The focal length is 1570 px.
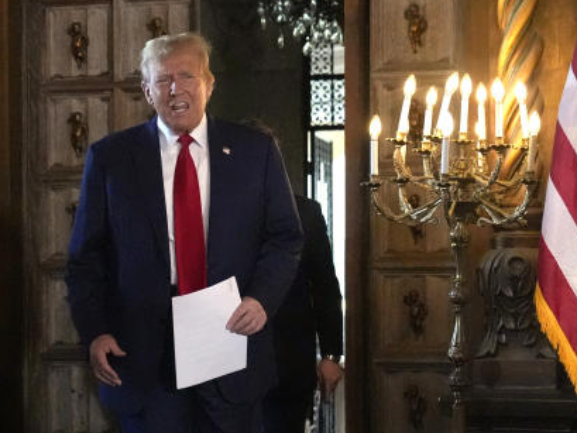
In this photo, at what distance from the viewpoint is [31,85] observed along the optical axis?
6338 mm

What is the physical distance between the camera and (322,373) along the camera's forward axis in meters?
5.13

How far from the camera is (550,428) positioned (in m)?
5.29

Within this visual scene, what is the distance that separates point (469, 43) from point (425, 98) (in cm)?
26

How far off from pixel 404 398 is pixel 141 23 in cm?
180

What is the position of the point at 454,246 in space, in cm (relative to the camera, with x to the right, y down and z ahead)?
(51, 9, 478)

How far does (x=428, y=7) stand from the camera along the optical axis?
5.93m

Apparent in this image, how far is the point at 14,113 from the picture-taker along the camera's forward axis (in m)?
6.29

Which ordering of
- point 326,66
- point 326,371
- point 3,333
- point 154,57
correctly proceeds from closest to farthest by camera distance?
point 154,57 < point 326,371 < point 3,333 < point 326,66

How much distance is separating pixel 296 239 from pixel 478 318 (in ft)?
5.42

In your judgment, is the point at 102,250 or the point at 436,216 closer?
the point at 102,250

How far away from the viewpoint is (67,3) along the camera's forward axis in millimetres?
6340

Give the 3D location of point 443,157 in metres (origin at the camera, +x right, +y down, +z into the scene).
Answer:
(0.46, -0.17, 4.65)

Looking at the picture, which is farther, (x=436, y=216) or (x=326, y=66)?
(x=326, y=66)

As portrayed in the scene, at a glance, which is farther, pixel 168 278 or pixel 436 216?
pixel 436 216

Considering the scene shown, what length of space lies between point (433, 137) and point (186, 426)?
49.4 inches

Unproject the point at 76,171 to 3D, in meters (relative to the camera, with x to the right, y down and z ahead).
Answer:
(-0.85, -0.18, 6.28)

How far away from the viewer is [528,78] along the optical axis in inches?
216

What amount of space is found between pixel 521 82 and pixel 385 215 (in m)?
0.59

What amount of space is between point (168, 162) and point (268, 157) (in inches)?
11.0

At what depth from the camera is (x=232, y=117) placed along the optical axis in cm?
805

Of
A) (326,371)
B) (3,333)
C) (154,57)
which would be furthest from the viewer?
(3,333)

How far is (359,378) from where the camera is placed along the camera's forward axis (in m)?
5.95
